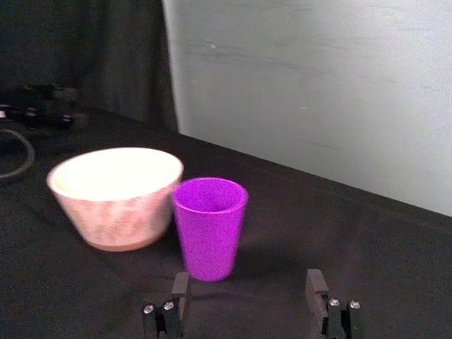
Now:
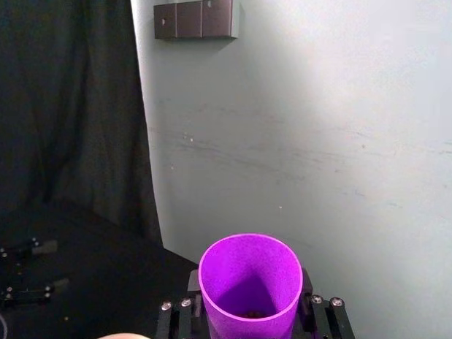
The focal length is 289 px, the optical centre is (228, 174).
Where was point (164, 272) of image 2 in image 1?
[182, 148]
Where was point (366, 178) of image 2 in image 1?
[399, 61]
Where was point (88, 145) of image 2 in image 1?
[110, 53]
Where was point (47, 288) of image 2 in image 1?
[67, 116]
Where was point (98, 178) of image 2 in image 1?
[121, 89]
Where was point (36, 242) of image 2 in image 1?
[57, 87]
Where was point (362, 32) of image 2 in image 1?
out of view
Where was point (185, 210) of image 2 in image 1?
[207, 125]
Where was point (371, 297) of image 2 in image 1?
[396, 198]
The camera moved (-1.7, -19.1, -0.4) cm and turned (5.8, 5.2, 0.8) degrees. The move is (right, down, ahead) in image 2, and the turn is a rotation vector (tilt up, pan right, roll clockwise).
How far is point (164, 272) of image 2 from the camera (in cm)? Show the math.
Same point in image 1: (182, 148)
Lens distortion: small
Corrected for the turn = (182, 148) rotated by (-5.8, -5.2, -0.8) degrees = (155, 178)
Disparity in y = 178 - 272 = -94 px
Pixels from centre = 178 - 174 = 4 px
Depth = (focal length * move down - pixels from centre * move ahead) / disparity = (289 * (-19.1) - 4 * (-0.4)) / (-94) = (-5519.9 - (-1.6)) / (-94) = -5518.3 / (-94) = 58.7 cm
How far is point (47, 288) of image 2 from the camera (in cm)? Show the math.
Same point in image 1: (67, 116)
Lens distortion: small
Corrected for the turn = (67, 116) rotated by (-5.8, -5.2, -0.8) degrees = (33, 146)
Disparity in y = 146 - 288 = -142 px
Pixels from centre = 146 - 174 = -28 px
Depth = (focal length * move down - pixels from centre * move ahead) / disparity = (289 * (-19.1) - (-28) * (-0.4)) / (-142) = (-5519.9 - 11.2) / (-142) = -5531.1 / (-142) = 39.0 cm
